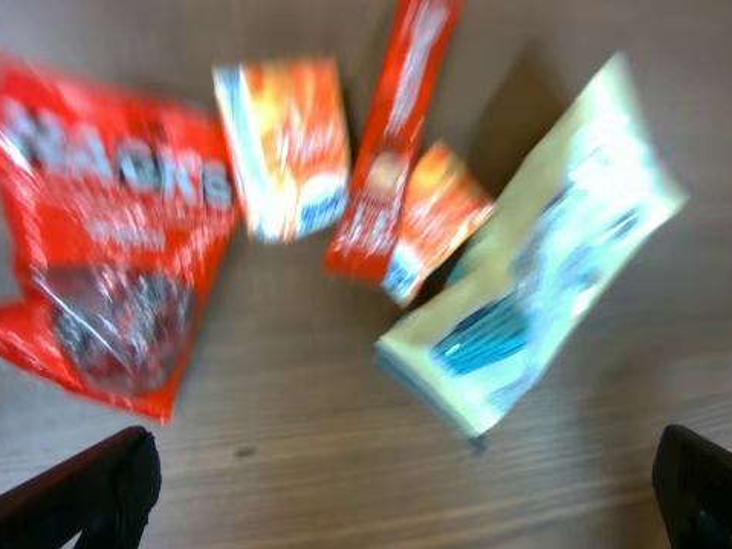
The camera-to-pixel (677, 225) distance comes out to 13.4 inches.
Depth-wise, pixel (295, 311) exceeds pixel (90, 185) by 3.4 inches.
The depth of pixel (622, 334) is 14.2 inches.
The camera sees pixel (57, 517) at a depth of 2.9 inches.
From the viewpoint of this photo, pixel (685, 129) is 12.5 inches away.
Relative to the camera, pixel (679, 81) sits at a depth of 12.0 inches.
